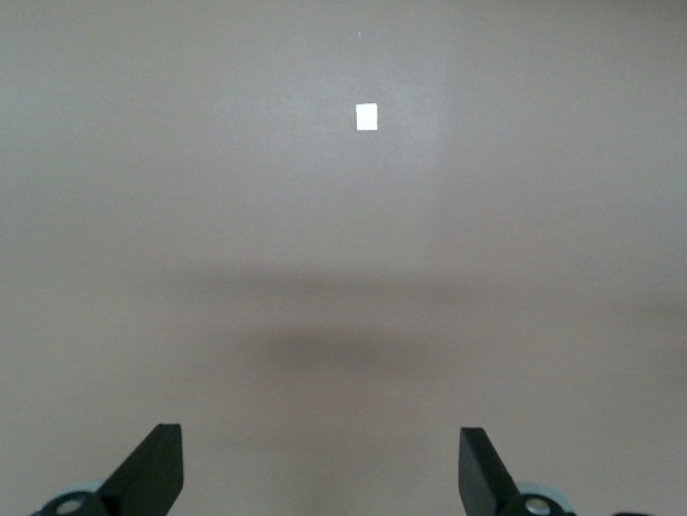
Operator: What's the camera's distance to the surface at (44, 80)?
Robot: about 55.0 centimetres
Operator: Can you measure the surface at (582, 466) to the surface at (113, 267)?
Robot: about 66.7 centimetres
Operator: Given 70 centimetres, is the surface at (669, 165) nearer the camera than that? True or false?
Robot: true
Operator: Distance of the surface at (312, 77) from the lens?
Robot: about 54.5 centimetres
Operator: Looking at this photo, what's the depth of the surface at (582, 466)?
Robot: about 62.6 centimetres
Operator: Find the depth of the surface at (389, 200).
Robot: about 56.9 centimetres
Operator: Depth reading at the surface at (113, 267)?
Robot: about 58.7 centimetres
